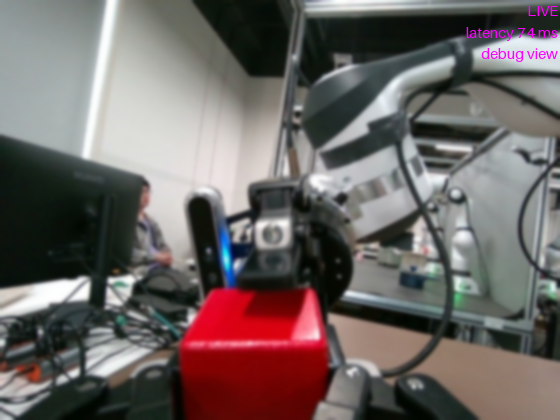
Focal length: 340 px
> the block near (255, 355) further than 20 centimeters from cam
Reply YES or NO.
NO.
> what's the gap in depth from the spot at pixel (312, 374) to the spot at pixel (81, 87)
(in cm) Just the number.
275.9
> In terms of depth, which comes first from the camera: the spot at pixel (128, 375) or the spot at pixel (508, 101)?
spot at pixel (508, 101)
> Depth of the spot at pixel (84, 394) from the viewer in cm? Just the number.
10.2
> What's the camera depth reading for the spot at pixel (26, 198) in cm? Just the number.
75.1
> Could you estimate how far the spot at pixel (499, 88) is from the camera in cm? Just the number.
36.3
